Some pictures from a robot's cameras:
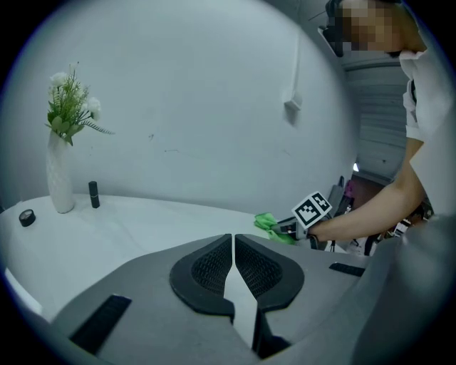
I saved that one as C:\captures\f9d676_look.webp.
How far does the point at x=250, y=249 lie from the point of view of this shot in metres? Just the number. 0.079
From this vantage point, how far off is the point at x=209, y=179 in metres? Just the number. 0.407
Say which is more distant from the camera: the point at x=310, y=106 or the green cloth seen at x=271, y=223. point at x=310, y=106
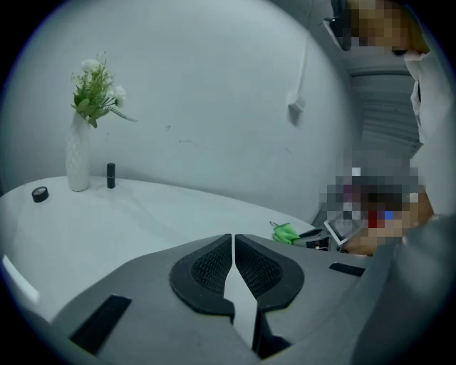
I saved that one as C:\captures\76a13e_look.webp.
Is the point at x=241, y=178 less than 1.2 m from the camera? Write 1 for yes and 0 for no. 1
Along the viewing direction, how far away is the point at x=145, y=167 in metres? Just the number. 0.347
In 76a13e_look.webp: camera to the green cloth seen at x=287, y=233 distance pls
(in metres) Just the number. 0.282
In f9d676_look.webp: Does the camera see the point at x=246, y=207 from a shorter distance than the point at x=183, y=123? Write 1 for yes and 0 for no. 0
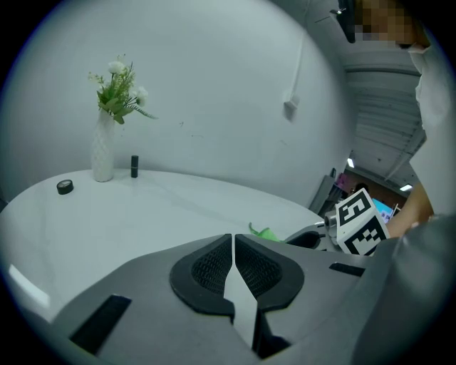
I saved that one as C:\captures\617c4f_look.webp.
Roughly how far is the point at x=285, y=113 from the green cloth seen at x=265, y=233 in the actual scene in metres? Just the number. 0.679
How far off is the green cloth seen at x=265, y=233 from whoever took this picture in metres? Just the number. 0.204
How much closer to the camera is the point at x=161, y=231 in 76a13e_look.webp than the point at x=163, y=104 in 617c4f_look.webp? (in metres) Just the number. 0.139
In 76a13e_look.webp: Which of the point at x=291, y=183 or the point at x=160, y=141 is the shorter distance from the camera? point at x=160, y=141
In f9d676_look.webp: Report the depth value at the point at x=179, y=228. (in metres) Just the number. 0.258
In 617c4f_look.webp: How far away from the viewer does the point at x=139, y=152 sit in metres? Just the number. 0.364
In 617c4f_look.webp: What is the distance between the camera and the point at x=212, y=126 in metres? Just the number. 0.445
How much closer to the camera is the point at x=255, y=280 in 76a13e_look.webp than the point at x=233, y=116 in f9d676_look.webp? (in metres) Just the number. 0.294
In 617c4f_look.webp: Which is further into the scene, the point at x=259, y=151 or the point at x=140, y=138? point at x=259, y=151
